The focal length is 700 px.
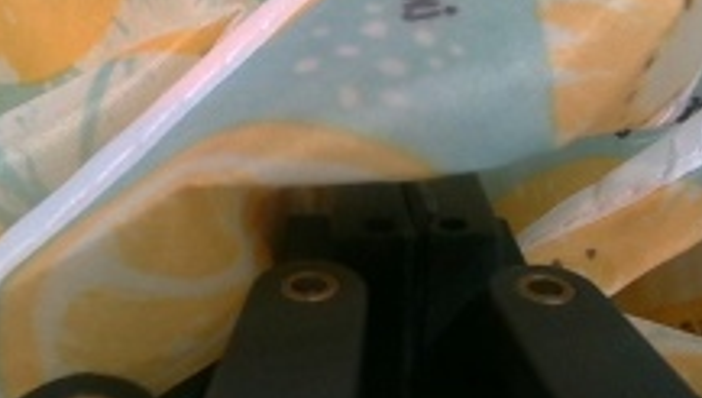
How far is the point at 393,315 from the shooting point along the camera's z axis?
87mm

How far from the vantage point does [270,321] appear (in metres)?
0.072

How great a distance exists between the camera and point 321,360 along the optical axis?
0.067 m

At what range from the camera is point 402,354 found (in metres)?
0.090

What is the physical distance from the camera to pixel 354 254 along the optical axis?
84 mm
